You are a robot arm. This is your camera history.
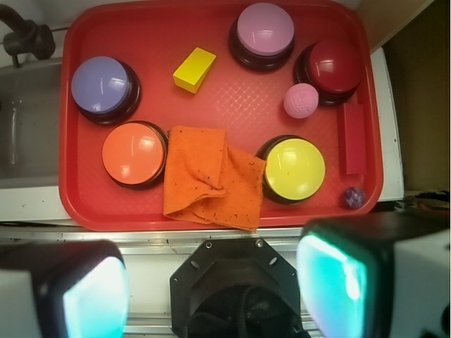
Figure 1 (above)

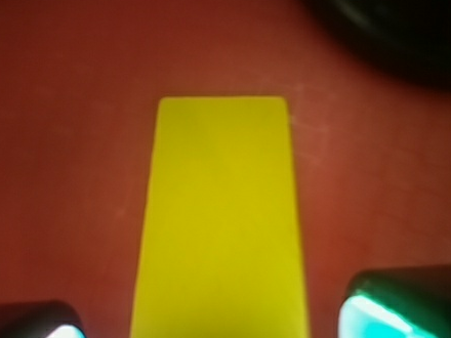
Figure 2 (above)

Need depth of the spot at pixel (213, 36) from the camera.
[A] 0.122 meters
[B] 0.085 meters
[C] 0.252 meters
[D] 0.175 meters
B
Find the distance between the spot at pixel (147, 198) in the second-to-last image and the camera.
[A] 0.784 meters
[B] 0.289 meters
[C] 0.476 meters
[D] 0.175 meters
B
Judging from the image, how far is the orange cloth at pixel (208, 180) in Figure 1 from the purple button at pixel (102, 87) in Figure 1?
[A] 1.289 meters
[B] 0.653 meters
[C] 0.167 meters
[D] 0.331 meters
C
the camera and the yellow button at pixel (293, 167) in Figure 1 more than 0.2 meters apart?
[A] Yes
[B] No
A
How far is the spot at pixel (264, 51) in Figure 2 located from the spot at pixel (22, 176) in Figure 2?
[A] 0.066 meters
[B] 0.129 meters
A
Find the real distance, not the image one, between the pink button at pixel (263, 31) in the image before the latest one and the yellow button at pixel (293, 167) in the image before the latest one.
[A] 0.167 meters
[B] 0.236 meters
A
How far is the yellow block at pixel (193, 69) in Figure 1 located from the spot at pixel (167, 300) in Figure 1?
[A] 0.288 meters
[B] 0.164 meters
A
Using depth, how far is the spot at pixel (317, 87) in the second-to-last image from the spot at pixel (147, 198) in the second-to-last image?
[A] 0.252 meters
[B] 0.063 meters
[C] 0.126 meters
A
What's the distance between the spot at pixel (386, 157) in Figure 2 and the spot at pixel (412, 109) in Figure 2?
0.014 meters.
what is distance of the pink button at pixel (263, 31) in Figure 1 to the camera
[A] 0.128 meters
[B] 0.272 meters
B
